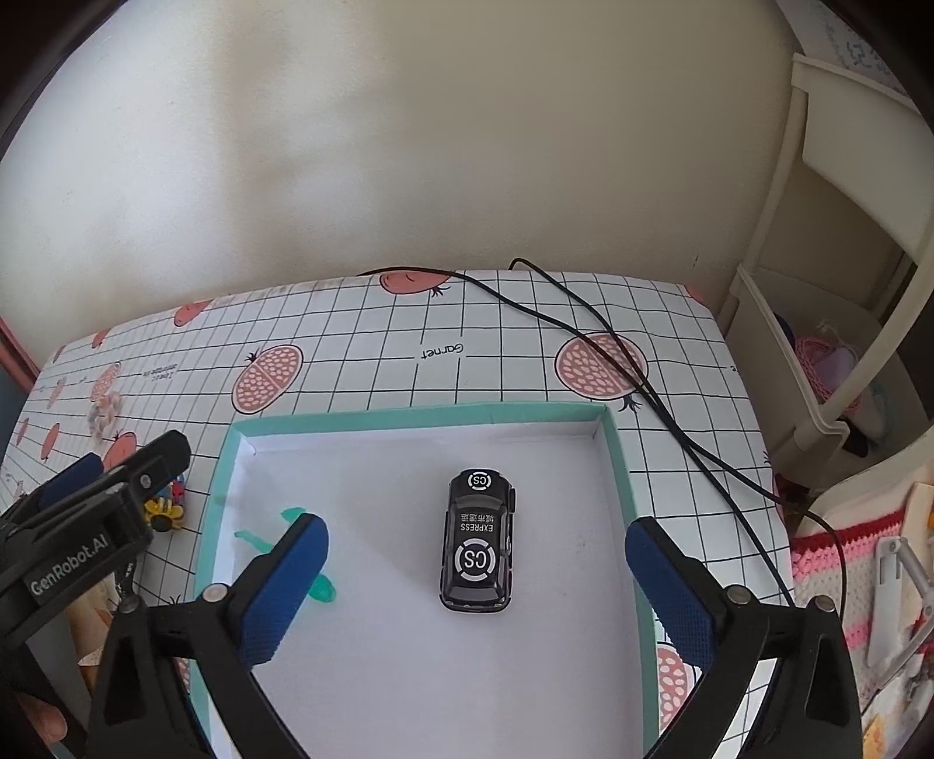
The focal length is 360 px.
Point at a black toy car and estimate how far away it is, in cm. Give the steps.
Pixel: (479, 539)
Opposite edges: (443, 538), (512, 542)
Apparent size = sqrt((512 - 443)**2 + (542 - 538)**2) = 69 px
Real size ~ 3.1 cm
Distance = focal length * real size / apparent size = 360 * 3.1 / 69 = 16.2 cm
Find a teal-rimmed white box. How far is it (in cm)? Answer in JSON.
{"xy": [408, 418], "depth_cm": 19.4}
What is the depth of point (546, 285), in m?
0.28
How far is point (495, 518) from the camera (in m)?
0.16
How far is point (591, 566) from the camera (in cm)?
16.0
